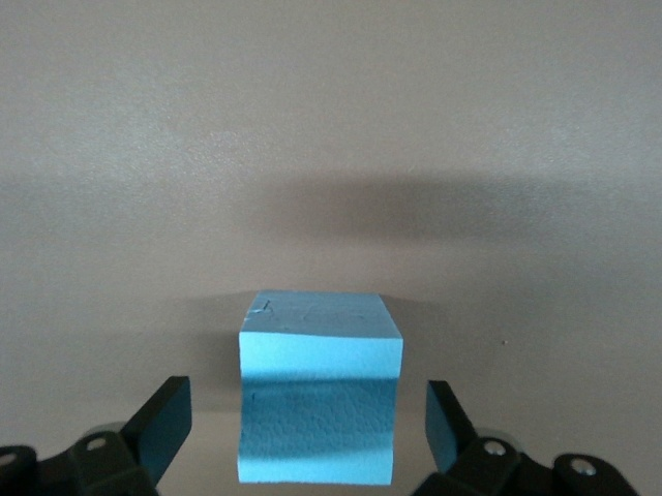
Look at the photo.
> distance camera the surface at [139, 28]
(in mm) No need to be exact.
The camera is 176 mm from the surface at [139, 28].
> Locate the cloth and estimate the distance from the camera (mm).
No cloth in view, so I can't say.
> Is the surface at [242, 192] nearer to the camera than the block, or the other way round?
I'd say the block.
